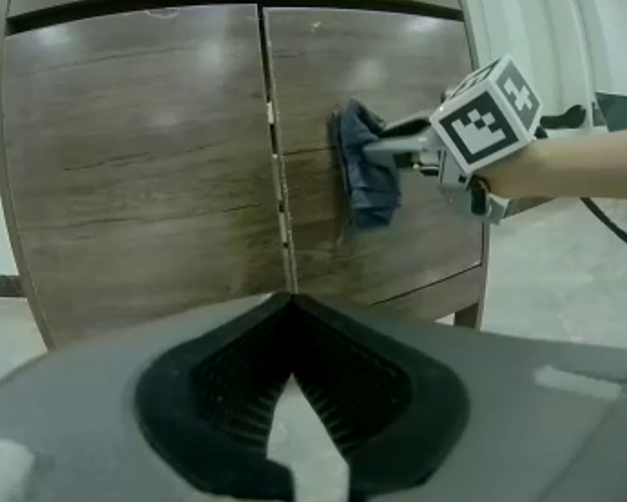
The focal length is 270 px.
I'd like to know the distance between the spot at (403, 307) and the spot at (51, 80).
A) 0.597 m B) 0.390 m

A

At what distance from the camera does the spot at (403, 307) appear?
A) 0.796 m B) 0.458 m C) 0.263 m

B

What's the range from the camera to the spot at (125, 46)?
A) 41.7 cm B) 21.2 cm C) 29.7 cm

B

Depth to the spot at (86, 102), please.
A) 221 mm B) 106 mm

A

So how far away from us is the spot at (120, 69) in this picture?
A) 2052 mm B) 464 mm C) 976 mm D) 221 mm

D

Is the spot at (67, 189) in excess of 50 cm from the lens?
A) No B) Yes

A

